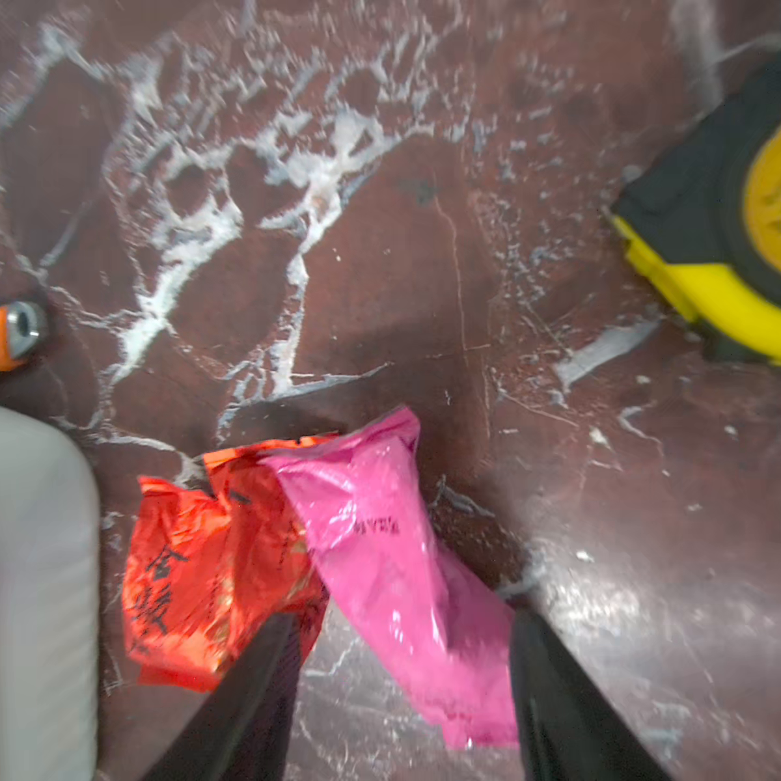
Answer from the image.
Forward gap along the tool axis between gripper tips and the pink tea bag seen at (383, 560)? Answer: 36 mm along the approach axis.
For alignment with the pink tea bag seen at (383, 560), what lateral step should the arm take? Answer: Just about 6 mm left.
